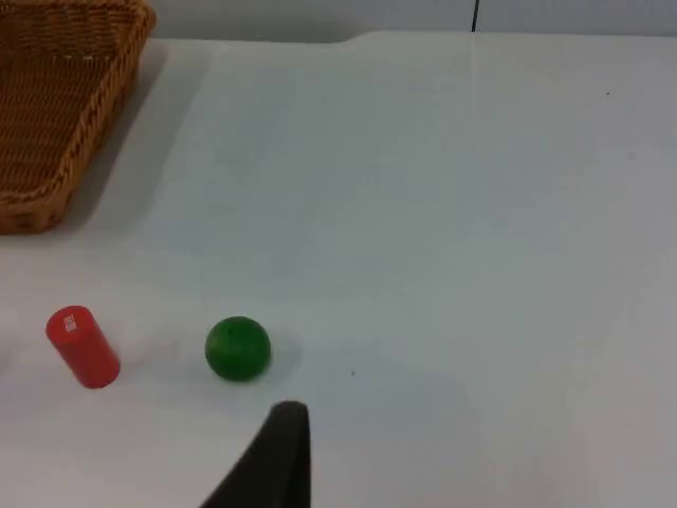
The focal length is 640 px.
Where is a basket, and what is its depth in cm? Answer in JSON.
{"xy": [74, 175], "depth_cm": 52.8}
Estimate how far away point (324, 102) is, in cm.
64.7
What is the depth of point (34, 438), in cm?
41.9
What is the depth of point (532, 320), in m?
0.472
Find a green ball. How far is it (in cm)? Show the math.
Pixel: (238, 347)
Edges: (204, 349), (271, 349)
Size in the image = 271 - 204 = 67 px
Physical size ≈ 4.3 cm
Distance = focal length × physical size / size in the image = 640 × 4.3 / 67 = 41.1 cm
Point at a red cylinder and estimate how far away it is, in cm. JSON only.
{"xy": [84, 345], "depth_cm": 40.5}
